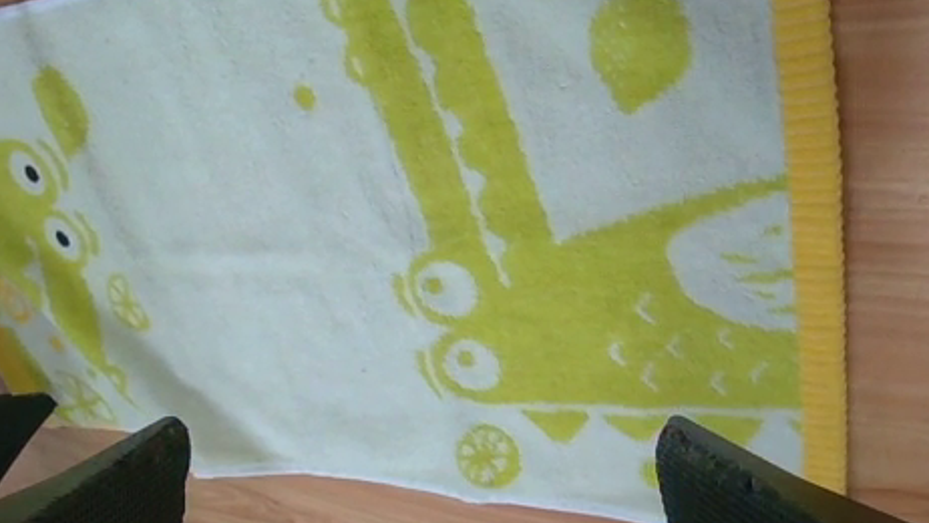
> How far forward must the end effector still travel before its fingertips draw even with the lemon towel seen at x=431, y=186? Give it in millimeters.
139
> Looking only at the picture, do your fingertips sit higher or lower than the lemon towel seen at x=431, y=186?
lower
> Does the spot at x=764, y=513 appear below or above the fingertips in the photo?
below
